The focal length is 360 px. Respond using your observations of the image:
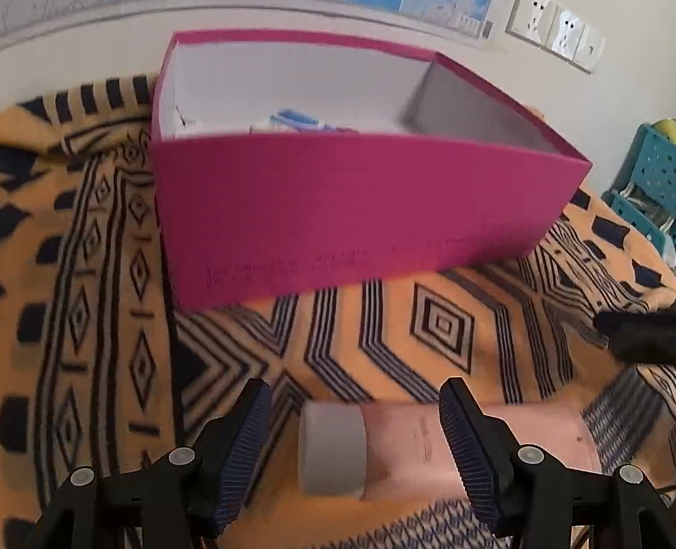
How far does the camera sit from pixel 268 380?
0.562 feet

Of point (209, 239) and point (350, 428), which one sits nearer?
point (350, 428)

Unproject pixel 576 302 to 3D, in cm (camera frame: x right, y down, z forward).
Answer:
(20.0, 2.1, 25.7)

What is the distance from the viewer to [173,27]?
11.29 inches

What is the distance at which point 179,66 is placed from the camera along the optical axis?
0.911 feet

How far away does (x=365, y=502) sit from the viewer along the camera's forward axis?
0.134 meters

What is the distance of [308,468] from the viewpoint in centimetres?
11.9

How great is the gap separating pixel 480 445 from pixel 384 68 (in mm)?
390

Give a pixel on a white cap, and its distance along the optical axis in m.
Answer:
(333,451), 0.123 m

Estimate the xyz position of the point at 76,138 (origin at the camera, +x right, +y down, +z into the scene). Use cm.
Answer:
(-26.5, -14.0, 27.6)

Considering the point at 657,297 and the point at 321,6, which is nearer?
the point at 657,297

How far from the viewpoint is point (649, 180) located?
64.8 centimetres

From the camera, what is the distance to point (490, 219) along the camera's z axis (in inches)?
8.92

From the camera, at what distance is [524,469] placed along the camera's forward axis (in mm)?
62

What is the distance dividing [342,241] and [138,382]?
130 millimetres

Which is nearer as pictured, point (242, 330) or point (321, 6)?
point (242, 330)

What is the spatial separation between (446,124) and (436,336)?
26.8 cm

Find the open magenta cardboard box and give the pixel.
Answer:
(355,209)

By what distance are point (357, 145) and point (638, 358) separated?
222 mm
